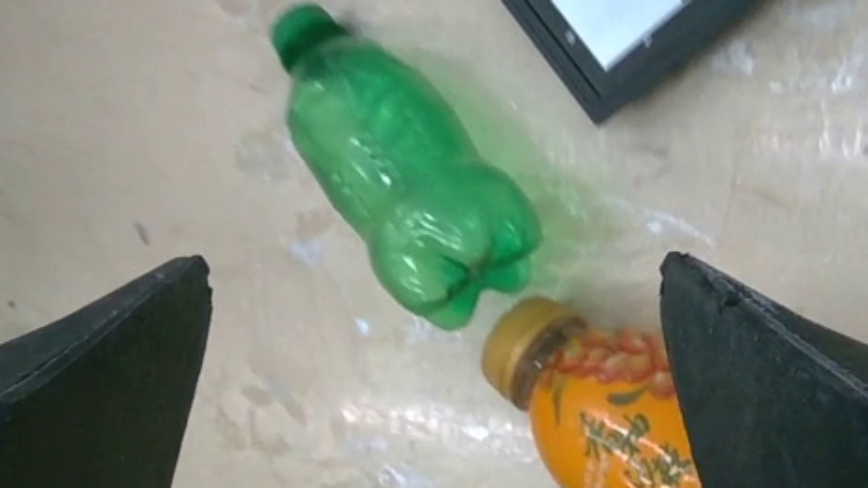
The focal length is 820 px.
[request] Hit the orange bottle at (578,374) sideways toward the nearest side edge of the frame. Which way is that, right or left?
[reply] right
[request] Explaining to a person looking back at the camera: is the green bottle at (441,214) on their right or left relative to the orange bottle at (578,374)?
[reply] right
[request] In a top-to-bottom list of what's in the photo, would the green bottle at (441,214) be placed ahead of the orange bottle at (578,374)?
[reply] yes
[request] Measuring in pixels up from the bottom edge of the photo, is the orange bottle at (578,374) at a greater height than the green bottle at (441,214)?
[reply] no
